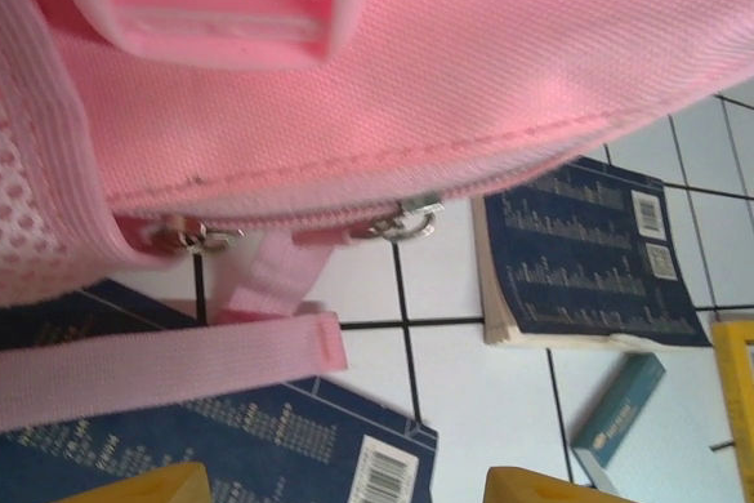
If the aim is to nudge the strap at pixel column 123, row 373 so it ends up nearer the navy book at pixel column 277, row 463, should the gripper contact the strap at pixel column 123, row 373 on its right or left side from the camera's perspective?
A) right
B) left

B)

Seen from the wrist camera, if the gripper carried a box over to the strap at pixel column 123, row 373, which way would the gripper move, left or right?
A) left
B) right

A)

